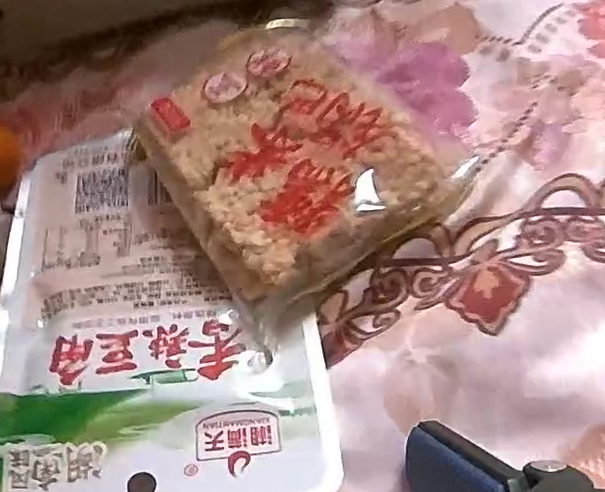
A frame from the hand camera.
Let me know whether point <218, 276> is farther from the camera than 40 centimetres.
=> no
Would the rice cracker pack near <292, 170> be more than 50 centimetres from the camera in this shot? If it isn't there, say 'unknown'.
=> no
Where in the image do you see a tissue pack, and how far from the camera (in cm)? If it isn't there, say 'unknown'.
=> unknown
